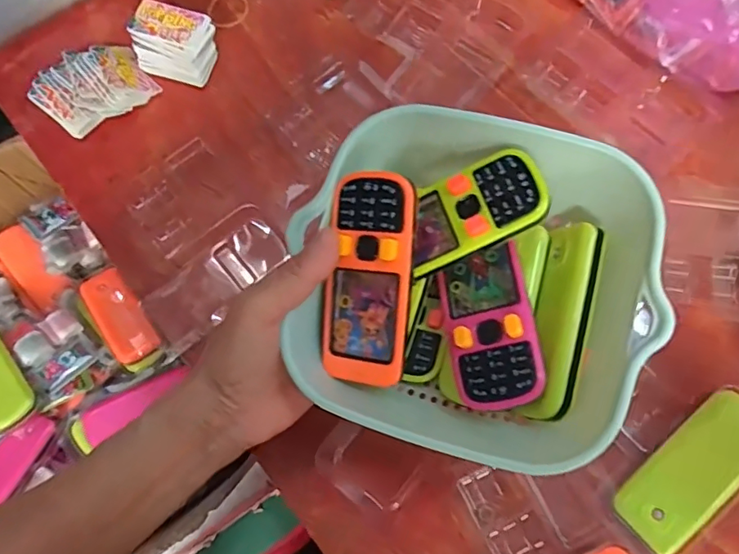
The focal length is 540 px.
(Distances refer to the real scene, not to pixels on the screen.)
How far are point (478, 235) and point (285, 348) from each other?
0.108m

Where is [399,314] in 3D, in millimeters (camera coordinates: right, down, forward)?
(14, 18, 261)

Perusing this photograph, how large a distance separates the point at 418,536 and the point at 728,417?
0.198 metres

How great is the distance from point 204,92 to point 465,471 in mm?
328

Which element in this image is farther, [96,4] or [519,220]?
[96,4]

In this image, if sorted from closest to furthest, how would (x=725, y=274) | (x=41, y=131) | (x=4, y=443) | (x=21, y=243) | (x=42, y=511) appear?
(x=42, y=511)
(x=725, y=274)
(x=41, y=131)
(x=4, y=443)
(x=21, y=243)

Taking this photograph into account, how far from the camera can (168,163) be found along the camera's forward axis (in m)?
0.383

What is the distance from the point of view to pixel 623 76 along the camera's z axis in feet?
1.328

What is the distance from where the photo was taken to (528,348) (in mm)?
261

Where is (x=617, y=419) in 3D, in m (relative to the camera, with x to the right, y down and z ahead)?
(0.107, 0.062, 0.233)

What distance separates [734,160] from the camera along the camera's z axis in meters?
0.381

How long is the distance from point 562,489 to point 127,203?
13.48 inches

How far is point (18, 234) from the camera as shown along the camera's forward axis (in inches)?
22.28

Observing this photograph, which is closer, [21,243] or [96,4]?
[96,4]

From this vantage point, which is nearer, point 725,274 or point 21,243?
point 725,274

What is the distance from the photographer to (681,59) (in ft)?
1.295

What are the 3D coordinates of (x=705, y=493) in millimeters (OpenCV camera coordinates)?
(196, 126, 314)

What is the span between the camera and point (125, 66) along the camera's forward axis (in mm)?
408

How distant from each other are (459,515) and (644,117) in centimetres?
30.8

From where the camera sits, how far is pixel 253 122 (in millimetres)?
399

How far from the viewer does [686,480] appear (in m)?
0.315

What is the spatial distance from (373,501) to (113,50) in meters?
0.379

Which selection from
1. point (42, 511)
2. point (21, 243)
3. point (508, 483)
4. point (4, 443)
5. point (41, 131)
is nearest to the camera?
point (42, 511)
